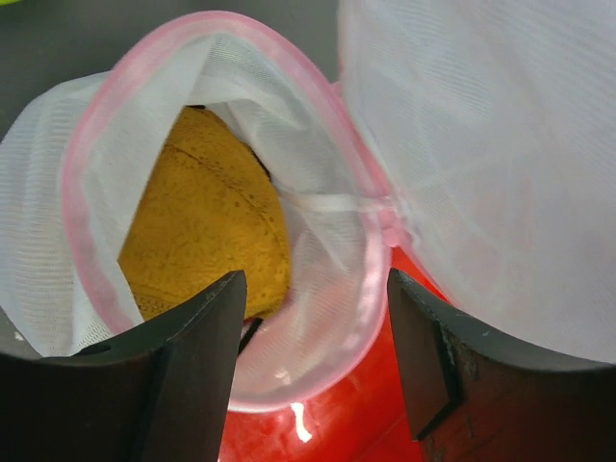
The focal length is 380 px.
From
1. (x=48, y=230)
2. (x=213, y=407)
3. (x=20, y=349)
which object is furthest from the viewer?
(x=20, y=349)

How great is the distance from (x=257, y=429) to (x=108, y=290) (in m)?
0.24

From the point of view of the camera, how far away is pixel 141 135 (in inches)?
6.41

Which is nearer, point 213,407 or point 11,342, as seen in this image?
point 213,407

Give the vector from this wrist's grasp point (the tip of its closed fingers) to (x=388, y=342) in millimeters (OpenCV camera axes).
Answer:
(84, 106, 276)

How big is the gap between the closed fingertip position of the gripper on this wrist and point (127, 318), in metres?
0.08

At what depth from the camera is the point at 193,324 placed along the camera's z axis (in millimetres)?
91

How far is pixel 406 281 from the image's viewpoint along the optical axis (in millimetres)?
128

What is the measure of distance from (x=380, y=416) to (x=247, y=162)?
36.0cm

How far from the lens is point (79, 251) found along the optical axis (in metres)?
0.15

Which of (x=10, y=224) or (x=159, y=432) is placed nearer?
(x=159, y=432)

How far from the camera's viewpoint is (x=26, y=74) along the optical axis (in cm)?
20.0

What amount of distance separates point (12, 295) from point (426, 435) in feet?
0.57

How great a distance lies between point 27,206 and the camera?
0.16 metres

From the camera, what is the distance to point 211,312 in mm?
103

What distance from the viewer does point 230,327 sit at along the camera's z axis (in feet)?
0.41

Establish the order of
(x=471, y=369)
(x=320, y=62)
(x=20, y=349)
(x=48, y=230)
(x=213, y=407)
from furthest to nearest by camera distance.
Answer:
(x=320, y=62), (x=20, y=349), (x=48, y=230), (x=213, y=407), (x=471, y=369)

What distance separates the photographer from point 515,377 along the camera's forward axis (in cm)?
5.3

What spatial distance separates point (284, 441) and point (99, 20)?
1.188ft

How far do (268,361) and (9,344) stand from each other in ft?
0.49

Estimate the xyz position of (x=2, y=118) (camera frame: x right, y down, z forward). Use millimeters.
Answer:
(-164, -60, 197)

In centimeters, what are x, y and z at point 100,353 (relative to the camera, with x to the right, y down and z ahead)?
(-4.0, 2.3, 6.9)

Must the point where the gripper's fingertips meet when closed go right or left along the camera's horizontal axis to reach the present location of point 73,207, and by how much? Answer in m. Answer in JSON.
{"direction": "left", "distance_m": 0.095}

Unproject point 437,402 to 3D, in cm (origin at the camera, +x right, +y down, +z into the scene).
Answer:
(2.9, 4.0, 8.8)

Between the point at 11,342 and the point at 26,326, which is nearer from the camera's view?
the point at 26,326

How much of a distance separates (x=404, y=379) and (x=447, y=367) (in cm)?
4.5

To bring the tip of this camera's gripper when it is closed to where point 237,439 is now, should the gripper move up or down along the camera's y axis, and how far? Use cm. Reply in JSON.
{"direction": "down", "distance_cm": 15.9}
